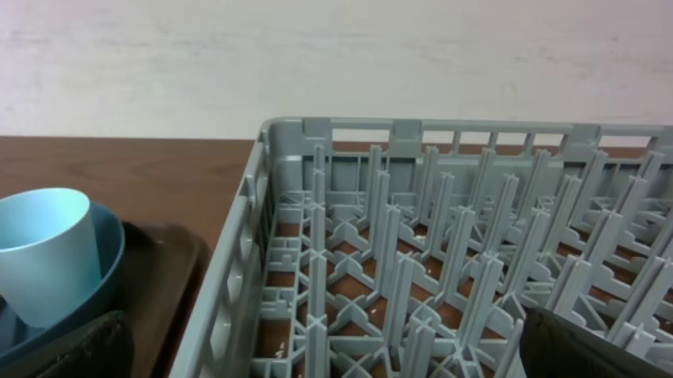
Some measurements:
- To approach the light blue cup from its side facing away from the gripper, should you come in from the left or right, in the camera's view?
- left
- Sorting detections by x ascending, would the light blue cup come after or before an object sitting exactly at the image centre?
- before
